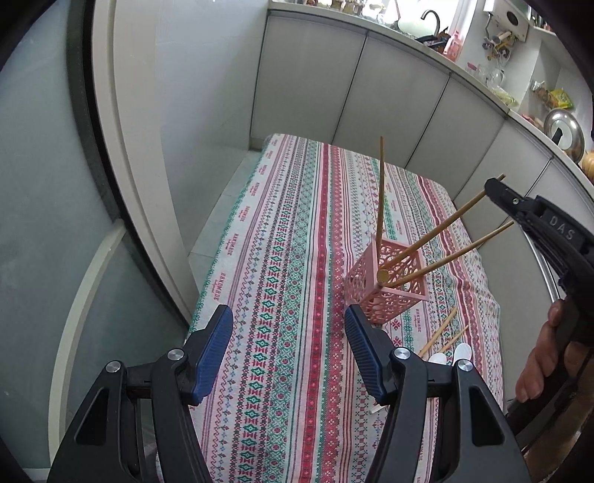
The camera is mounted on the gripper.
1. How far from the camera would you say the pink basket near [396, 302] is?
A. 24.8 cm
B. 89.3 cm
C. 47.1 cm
A.
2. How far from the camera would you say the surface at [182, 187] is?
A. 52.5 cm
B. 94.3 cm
A.
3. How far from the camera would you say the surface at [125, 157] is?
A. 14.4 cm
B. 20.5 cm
A.
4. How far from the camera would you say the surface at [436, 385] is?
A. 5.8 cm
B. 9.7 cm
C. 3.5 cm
A.
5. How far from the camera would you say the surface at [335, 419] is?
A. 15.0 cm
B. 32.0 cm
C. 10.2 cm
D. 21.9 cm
D.
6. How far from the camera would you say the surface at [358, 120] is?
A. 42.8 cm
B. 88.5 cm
B.
